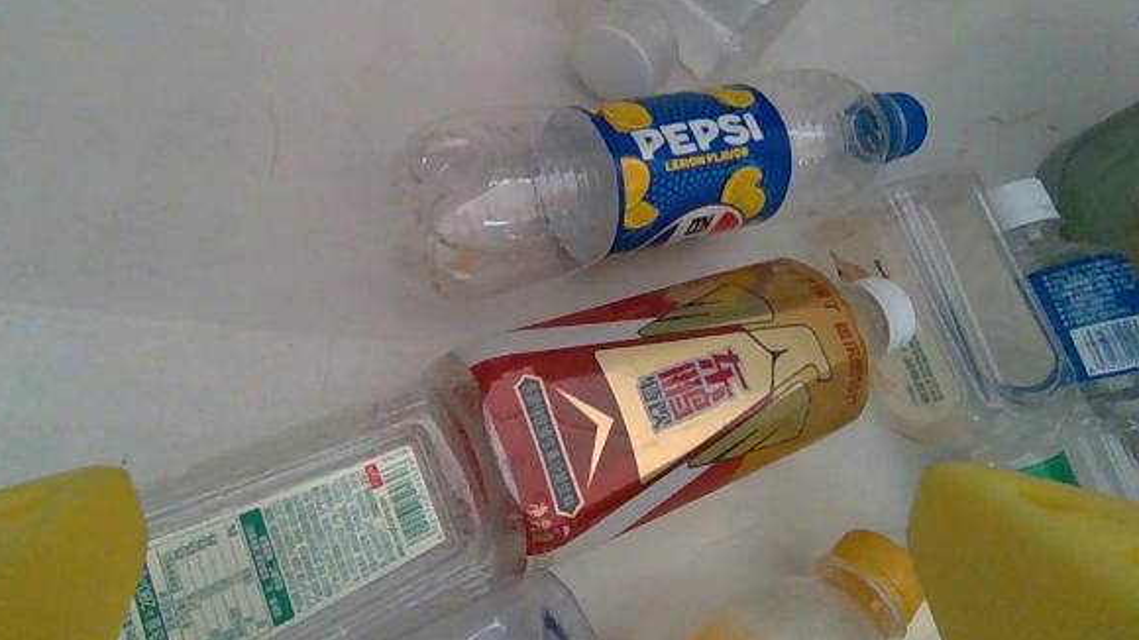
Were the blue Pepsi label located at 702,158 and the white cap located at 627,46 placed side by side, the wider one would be the blue Pepsi label.
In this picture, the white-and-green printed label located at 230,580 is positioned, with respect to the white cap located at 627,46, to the left.
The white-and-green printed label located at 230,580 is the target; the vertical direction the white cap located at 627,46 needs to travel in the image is down.
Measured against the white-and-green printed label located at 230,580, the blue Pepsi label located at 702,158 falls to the right in the image.
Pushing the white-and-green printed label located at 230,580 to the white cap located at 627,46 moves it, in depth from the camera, farther
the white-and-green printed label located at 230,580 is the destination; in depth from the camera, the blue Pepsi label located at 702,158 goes closer
